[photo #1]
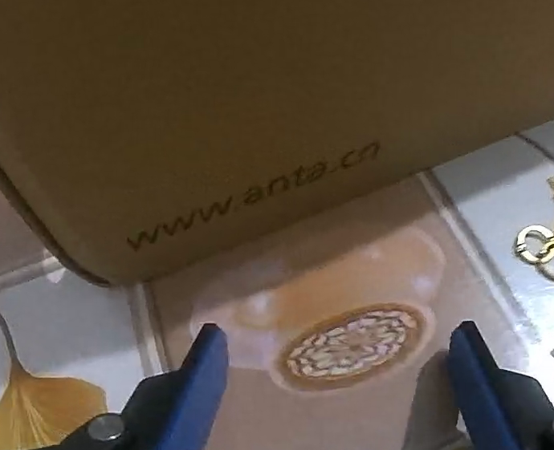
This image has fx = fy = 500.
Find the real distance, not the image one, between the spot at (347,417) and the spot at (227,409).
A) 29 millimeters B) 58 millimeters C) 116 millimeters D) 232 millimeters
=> A
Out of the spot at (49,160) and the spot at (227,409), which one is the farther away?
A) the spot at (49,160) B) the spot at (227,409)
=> B
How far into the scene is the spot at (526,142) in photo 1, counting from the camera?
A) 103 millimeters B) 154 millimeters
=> B
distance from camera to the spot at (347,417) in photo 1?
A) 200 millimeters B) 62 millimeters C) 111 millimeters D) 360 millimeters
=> C
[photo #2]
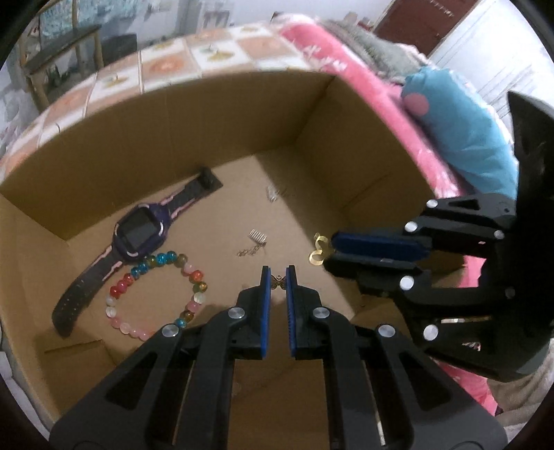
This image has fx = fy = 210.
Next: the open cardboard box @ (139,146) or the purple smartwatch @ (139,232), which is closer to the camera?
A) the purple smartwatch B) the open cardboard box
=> B
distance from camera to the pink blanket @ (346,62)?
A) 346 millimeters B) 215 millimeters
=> A
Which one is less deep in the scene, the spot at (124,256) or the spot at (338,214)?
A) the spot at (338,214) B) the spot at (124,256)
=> B
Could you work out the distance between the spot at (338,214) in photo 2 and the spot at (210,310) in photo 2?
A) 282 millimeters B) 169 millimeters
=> B
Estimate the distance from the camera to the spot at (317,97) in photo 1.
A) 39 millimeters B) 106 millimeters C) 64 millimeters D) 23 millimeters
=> B
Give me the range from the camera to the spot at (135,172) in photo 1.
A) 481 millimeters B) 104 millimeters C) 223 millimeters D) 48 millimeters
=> B
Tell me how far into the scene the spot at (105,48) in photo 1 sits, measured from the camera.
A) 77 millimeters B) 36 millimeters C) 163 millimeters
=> A
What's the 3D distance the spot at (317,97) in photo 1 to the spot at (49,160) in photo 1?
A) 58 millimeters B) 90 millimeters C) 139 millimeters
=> A
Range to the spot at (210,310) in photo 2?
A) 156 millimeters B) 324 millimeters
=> A
